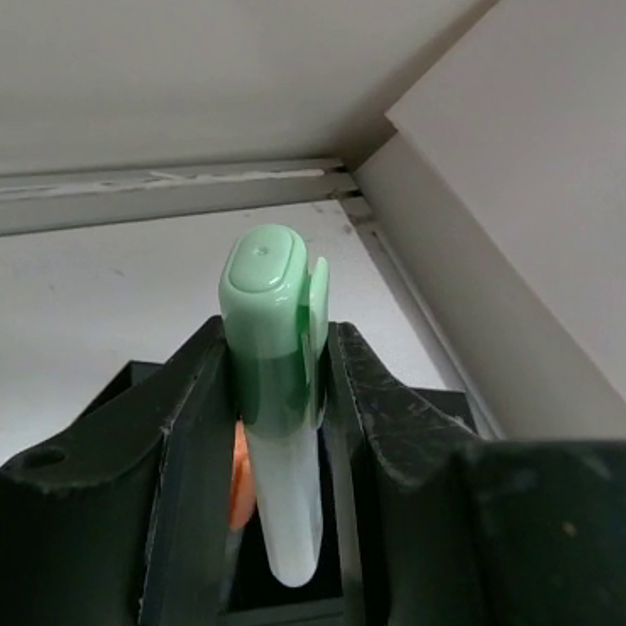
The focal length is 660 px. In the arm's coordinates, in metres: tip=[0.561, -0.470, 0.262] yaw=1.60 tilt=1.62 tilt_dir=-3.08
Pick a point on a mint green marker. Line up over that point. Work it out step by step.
Mint green marker: at (274, 302)
Spot straight below the gripper: (3, 591)
Offset right in the picture ≈ -0.016 m (as if seen from straight overhead; perspective puts the point's pixel right of the landing spot)
Offset up in the picture ≈ -0.015 m (as if seen from straight overhead; perspective puts the point's pixel above the landing spot)
Picture right, in the arm's axes = (cos(yaw), sin(yaw)) = (cos(1.60), sin(1.60)) = (-0.029, 1.000)
Picture up, in the arm's axes = (-sin(yaw), cos(yaw)) = (-1.000, -0.029)
Move = offset right × picture right + offset up × picture up = -0.016 × (-0.029, 1.000) + (-0.015) × (-1.000, -0.029) = (0.015, -0.016) m
Target = tip + move = (0.561, -0.470) + (0.015, -0.016) = (0.576, -0.486) m
Length of the move = √(0.015² + (-0.016)²) = 0.022 m
Already lined up (within 0.02 m)? 0.022 ≥ 0.02, so no
